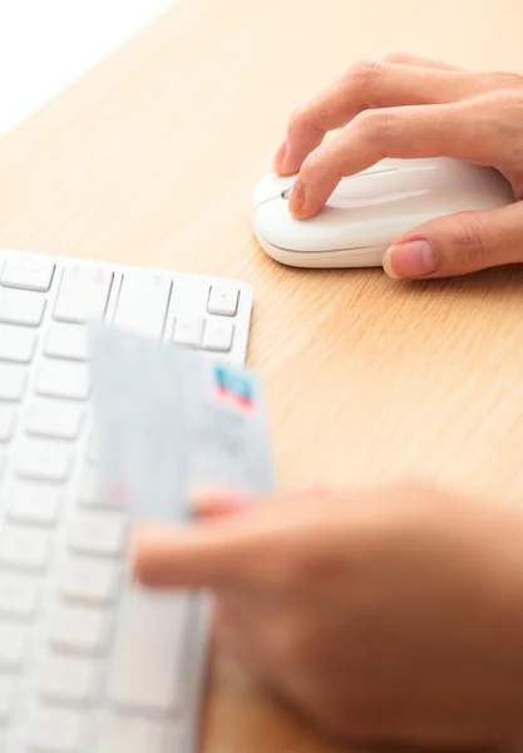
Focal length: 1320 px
Q: How long is the white computer mouse at pixel x=370, y=210 (millimetres)?
A: 103 mm.
